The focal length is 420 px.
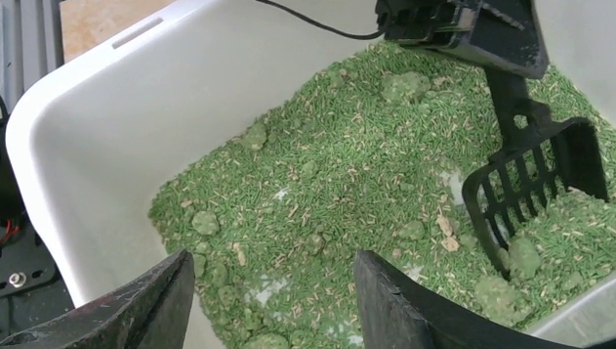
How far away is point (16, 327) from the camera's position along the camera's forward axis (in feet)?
1.140

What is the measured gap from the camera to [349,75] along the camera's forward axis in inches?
15.64

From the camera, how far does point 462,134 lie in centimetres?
37.2

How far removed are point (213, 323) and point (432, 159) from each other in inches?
9.13

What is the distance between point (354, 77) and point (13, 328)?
378 mm

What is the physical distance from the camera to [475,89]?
0.395 meters

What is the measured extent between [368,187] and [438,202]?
0.193ft

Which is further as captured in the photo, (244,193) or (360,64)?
(360,64)

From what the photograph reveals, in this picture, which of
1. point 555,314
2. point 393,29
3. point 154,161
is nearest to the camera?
point 393,29

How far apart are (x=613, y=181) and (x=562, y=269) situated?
0.279 feet

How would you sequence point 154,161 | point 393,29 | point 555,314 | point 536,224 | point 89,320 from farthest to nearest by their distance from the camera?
point 154,161 > point 536,224 > point 555,314 > point 393,29 > point 89,320

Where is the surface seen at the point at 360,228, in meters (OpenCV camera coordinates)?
(0.043, 0.044, 0.348)

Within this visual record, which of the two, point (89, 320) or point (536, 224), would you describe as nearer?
point (89, 320)

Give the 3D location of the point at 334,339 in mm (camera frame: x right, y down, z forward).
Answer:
(20, 126, 317)

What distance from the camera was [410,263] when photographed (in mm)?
337

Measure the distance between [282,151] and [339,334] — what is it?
164mm

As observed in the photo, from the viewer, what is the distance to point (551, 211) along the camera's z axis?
0.332 metres

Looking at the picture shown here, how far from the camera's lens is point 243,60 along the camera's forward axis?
0.337 meters

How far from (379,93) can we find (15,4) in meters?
0.478

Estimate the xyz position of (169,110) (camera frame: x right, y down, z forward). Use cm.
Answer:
(-11.0, -5.0, 33.1)

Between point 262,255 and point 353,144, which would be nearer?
point 262,255

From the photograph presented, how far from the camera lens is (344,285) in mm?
335

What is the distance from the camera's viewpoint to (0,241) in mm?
372
